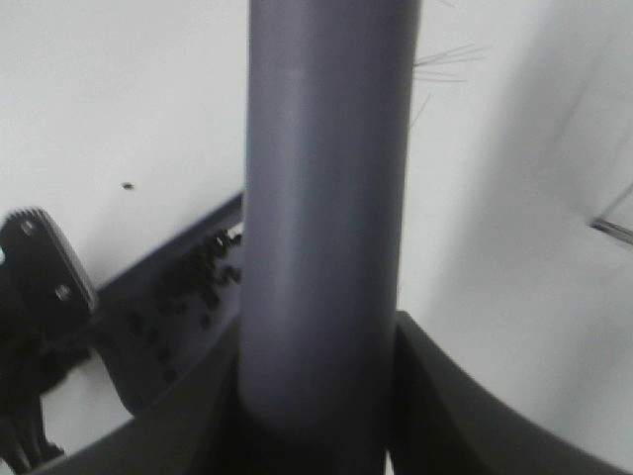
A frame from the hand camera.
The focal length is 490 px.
distance camera to the handle at x=326, y=198 (cm): 8.6
less depth (the spot at pixel x=286, y=140 vs the spot at pixel x=86, y=165): spot at pixel x=286, y=140
nearest to cam (the spot at pixel x=164, y=233|the spot at pixel x=47, y=460): spot at pixel x=47, y=460
